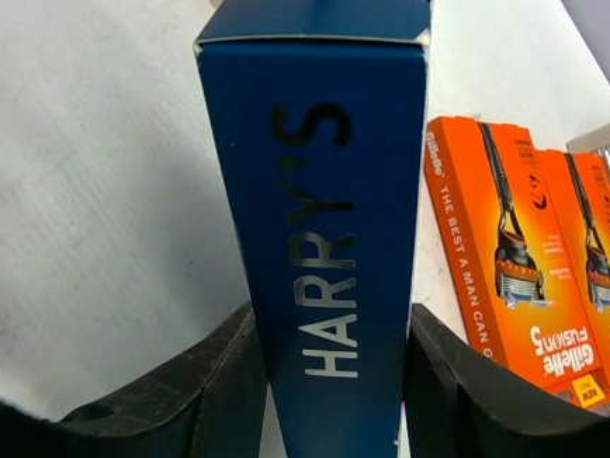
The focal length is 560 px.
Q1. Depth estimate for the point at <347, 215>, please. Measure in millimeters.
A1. 96 mm.

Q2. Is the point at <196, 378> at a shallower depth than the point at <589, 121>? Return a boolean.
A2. True

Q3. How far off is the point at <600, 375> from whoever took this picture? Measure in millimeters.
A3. 356 mm.

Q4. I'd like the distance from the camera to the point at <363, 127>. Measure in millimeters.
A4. 84 mm.

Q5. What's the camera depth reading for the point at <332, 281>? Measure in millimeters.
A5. 110 mm.

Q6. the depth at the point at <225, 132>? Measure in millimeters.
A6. 88 mm.

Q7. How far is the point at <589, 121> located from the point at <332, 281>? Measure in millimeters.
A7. 497 mm.

